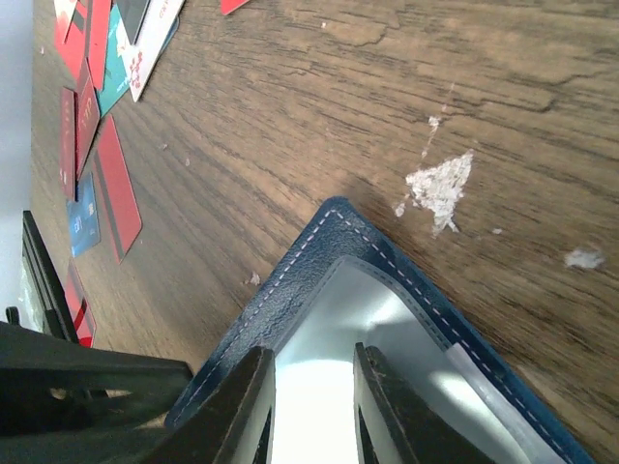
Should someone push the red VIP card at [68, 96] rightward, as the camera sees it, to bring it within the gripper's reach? yes
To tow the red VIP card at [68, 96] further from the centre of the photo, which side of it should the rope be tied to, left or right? left
